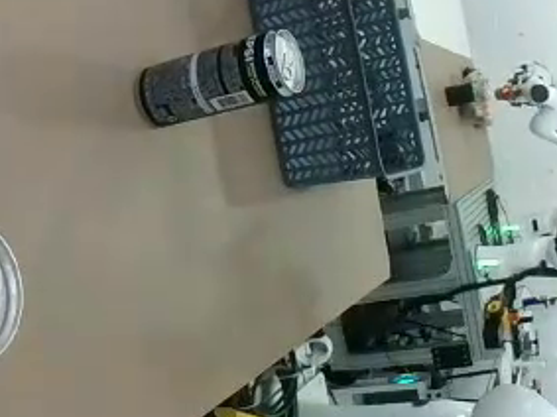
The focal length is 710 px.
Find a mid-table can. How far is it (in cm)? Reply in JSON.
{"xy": [227, 73], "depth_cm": 55.1}
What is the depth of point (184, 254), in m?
0.634
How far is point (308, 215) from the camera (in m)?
0.899
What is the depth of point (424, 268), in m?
2.940
